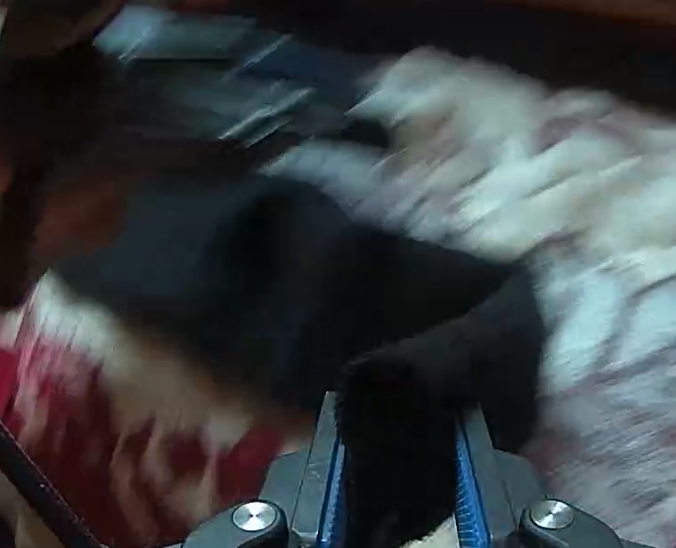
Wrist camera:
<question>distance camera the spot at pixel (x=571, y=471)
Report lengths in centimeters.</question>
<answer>16.8</answer>
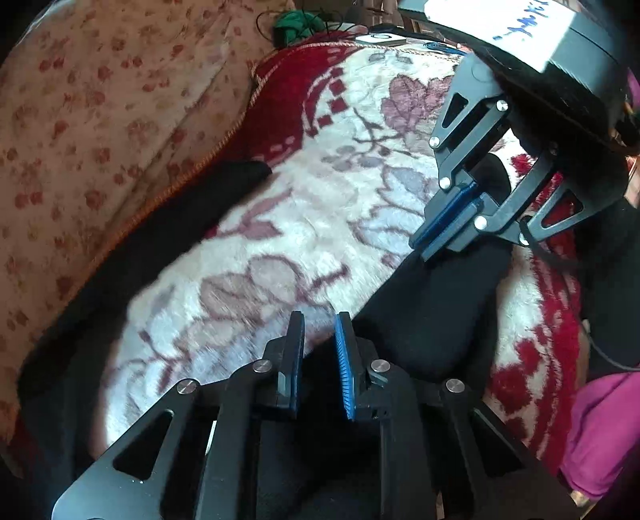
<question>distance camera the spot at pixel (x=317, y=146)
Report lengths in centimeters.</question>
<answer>31.8</answer>
